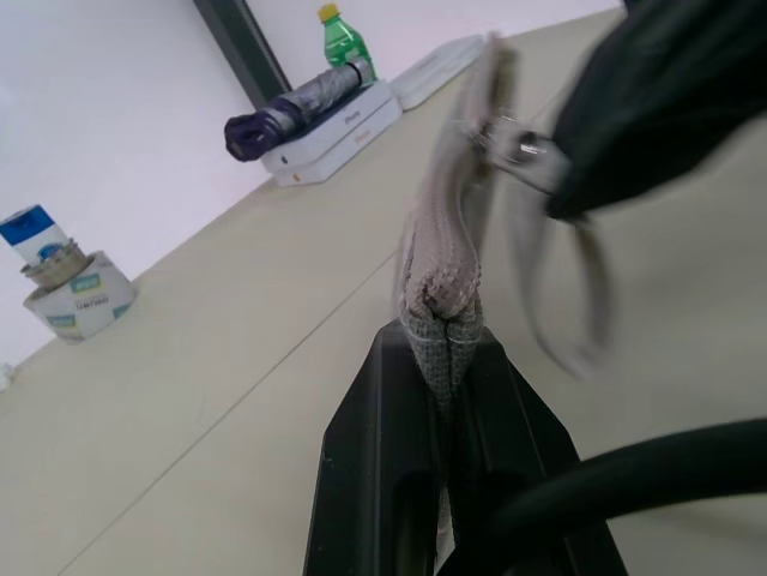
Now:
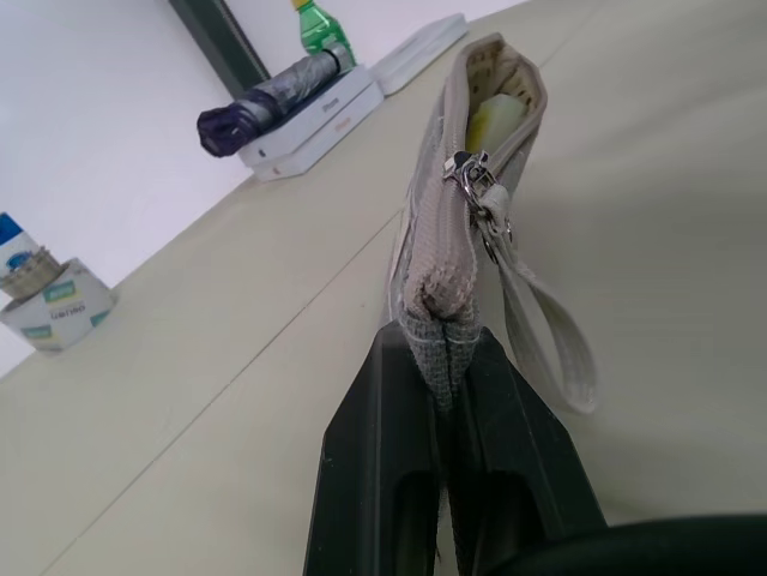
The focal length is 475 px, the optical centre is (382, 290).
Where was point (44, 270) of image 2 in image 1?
[72, 262]
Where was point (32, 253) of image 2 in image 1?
[62, 245]
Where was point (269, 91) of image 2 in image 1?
[294, 101]
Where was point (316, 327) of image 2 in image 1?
[340, 332]
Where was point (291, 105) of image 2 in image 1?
[314, 115]
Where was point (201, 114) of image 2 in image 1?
[229, 120]
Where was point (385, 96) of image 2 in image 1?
[403, 111]
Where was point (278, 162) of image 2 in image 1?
[299, 169]
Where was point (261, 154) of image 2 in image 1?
[283, 160]
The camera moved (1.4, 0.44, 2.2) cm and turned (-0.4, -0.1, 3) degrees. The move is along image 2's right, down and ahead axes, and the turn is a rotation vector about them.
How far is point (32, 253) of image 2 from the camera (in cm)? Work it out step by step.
Same point in image 1: (62, 245)
Lens distortion: small
Without the rotation = (62, 245) rotated by (0.4, 0.1, -3) degrees = (61, 258)
Parallax in x = 61 - 32 = 29 px
Pixels from centre = 61 - 382 = -321 px
Depth = (focal length · move right - pixels from centre · move ahead) / parallax = (475 · 1.4 - (-321) · 2.2) / 29 = (665 - (-706.2)) / 29 = 1371.2 / 29 = 47.3 cm
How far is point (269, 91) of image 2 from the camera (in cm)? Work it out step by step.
Same point in image 1: (294, 101)
Lens distortion: small
Without the rotation = (294, 101) rotated by (0.4, 0.1, -3) degrees = (285, 102)
Parallax in x = 285 - 269 = 16 px
Pixels from centre = 285 - 382 = -97 px
Depth = (focal length · move right - pixels from centre · move ahead) / parallax = (475 · 1.4 - (-97) · 2.2) / 16 = (665 - (-213.4)) / 16 = 878.4 / 16 = 54.9 cm
